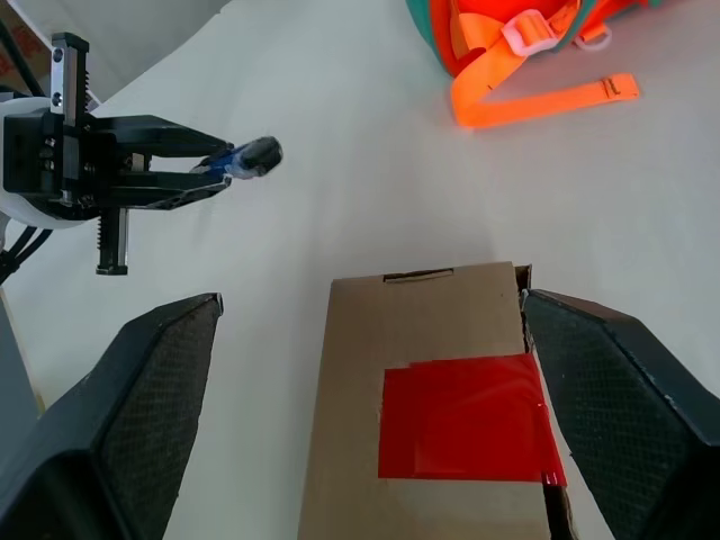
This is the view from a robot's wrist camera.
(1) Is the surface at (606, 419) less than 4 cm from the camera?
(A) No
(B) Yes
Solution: A
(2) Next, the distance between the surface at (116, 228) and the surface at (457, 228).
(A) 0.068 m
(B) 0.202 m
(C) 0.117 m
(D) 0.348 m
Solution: B
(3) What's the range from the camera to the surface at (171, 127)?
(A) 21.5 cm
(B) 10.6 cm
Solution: A
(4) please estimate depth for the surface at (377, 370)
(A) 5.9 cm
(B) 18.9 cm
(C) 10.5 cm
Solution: B
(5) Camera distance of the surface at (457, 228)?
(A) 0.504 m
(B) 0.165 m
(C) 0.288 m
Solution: C
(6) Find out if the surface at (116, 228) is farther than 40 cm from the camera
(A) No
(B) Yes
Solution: A
